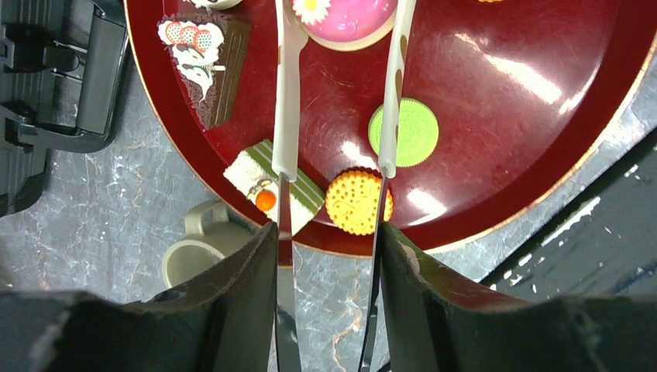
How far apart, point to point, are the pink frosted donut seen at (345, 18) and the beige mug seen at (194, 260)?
~227 mm
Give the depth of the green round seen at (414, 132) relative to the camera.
~215 mm
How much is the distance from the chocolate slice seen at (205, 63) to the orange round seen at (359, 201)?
~133 mm
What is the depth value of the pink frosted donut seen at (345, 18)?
~134 mm
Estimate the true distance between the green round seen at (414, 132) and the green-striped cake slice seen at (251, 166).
~108 mm
